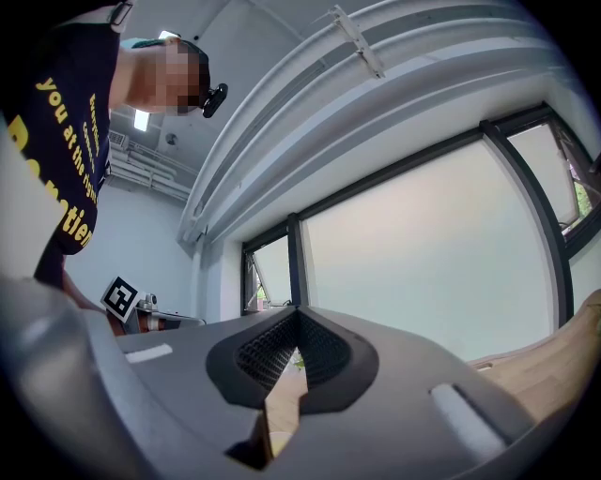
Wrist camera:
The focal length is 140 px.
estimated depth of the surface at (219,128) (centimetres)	158.5
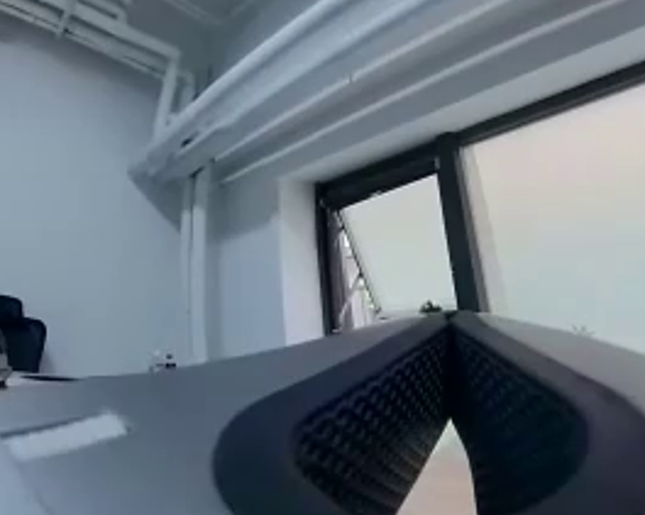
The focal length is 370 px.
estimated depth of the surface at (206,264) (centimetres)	256.7
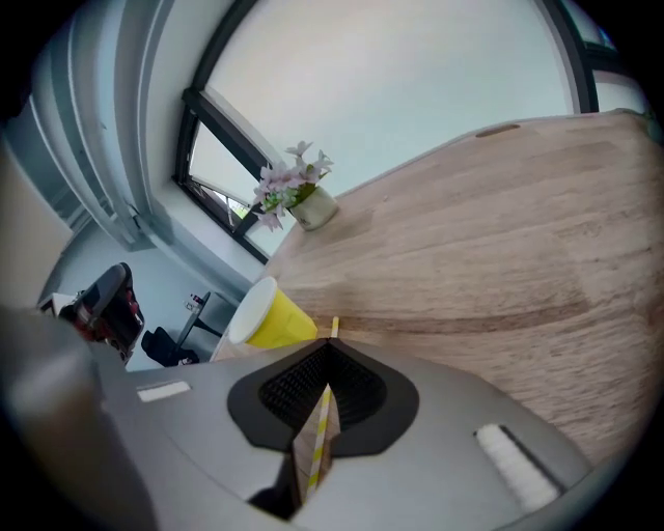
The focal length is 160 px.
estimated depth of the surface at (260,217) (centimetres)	36.6
